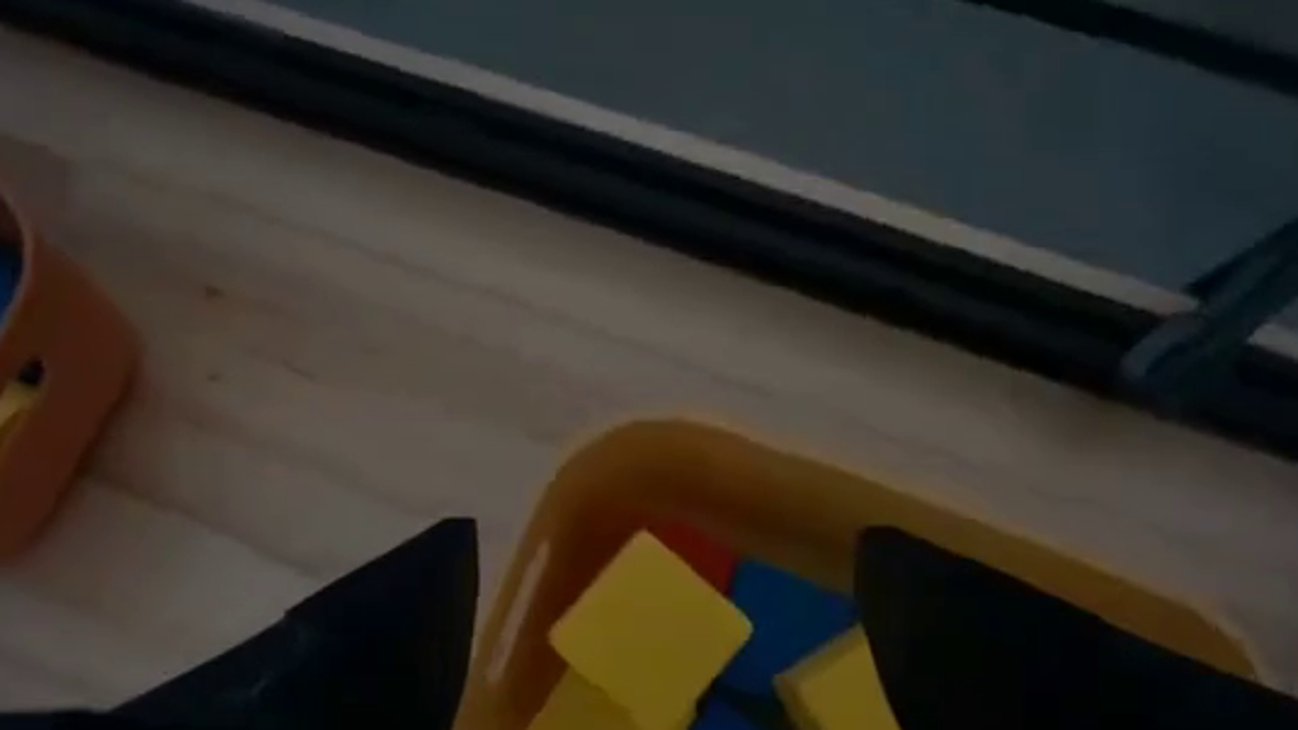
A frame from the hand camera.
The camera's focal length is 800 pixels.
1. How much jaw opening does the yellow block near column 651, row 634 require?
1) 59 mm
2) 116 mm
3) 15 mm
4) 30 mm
4
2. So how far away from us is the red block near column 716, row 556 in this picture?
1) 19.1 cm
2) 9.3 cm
1
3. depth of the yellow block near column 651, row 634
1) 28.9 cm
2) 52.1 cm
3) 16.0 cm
3
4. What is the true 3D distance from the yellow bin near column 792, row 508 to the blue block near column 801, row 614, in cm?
2.5 cm
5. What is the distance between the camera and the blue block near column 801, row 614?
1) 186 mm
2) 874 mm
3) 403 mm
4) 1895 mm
1
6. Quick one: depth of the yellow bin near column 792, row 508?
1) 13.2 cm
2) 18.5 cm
2
